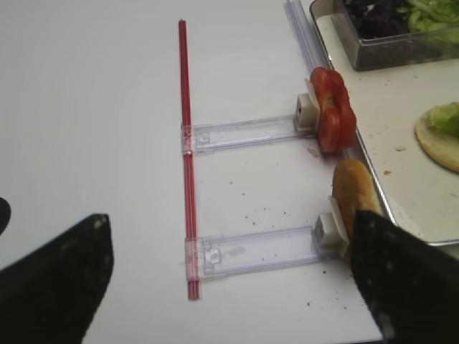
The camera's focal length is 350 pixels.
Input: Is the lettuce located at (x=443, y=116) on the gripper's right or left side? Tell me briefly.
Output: Right for the lettuce located at (x=443, y=116).
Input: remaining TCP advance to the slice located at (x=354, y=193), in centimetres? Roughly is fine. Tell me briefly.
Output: 13 cm.
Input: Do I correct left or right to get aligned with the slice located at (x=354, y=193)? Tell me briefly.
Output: Hmm, right.
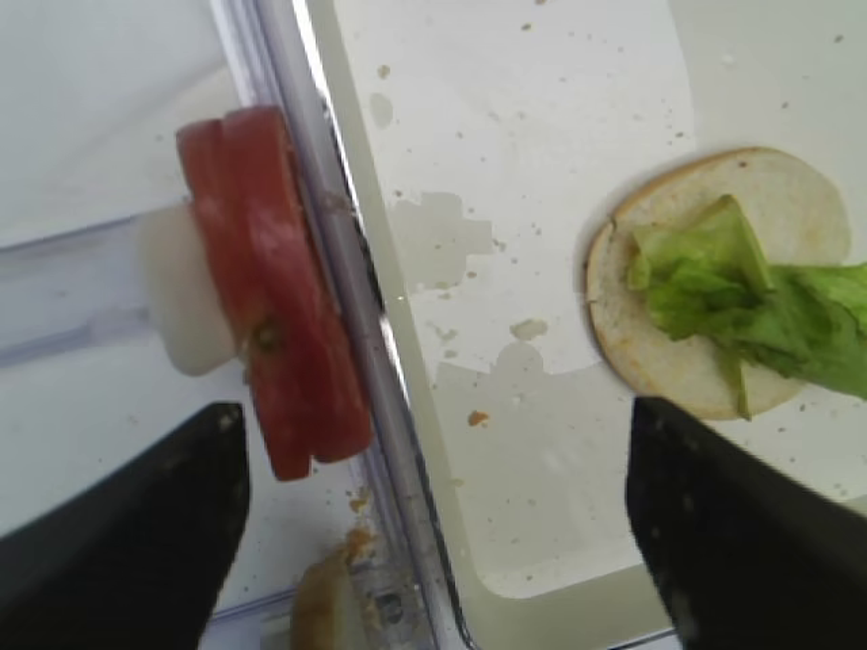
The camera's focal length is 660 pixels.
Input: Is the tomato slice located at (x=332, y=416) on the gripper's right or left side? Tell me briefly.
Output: Left for the tomato slice located at (x=332, y=416).
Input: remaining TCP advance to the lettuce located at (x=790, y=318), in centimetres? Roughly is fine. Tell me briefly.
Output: 7 cm.
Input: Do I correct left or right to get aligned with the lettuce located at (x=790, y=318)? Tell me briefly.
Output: Hmm, right.
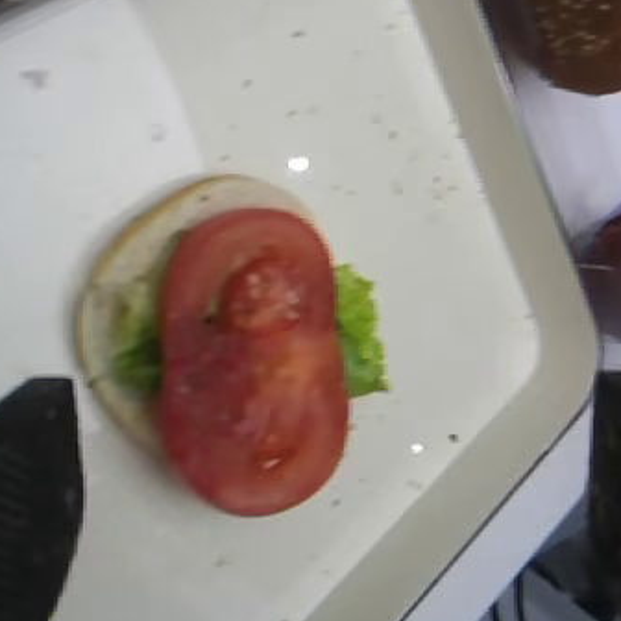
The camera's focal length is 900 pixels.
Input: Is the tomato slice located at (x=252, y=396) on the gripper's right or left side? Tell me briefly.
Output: Left for the tomato slice located at (x=252, y=396).
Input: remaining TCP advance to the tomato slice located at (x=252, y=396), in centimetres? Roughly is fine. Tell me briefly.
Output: 12 cm.
